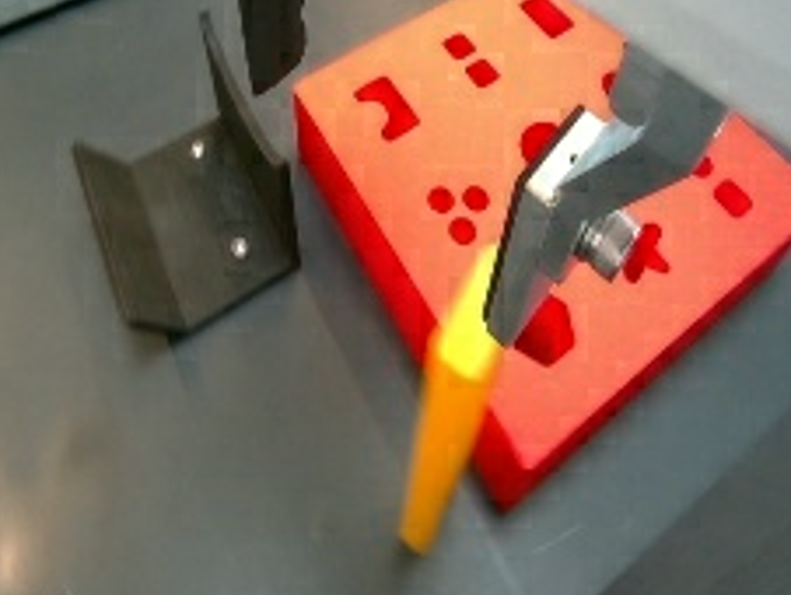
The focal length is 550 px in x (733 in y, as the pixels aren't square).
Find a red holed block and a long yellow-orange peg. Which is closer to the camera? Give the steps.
Red holed block: pixel (418, 141), depth ≈ 33.3 cm
Long yellow-orange peg: pixel (463, 355), depth ≈ 15.7 cm
Compare the depths: 15.7 < 33.3
Answer: long yellow-orange peg
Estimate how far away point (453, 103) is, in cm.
34.7
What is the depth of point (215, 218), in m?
0.365
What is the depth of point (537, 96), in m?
0.349
